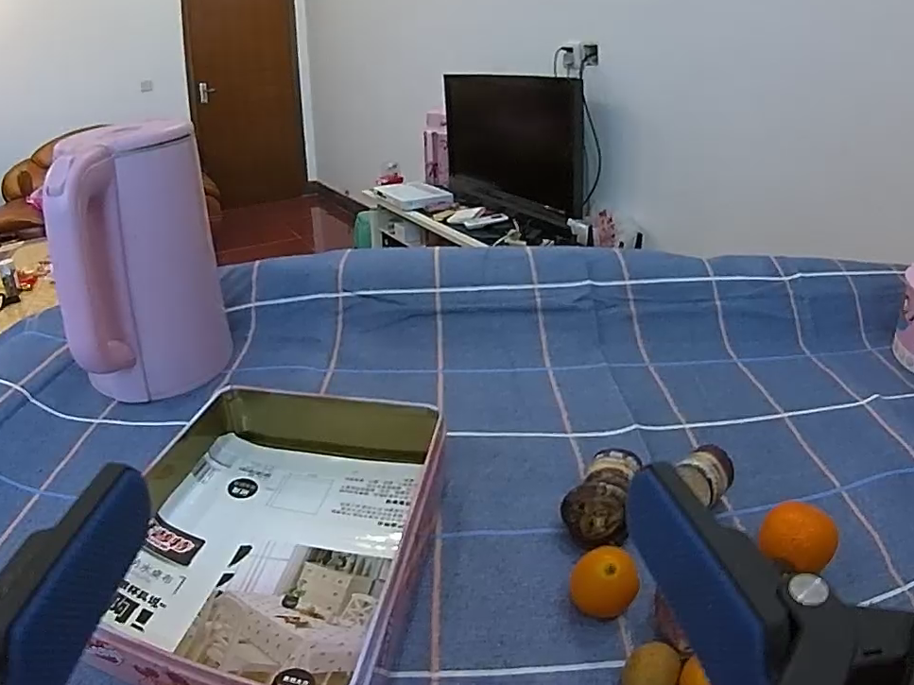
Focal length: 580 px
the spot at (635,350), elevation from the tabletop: 0 inches.
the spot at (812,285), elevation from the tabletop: 2 inches.
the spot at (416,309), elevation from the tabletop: 1 inch.
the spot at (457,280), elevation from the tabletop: 2 inches.
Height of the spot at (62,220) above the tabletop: 7 inches.
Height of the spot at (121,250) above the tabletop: 5 inches.
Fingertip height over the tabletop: 6 inches.
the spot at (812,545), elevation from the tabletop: 1 inch.
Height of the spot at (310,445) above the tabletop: 0 inches.
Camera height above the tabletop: 9 inches.
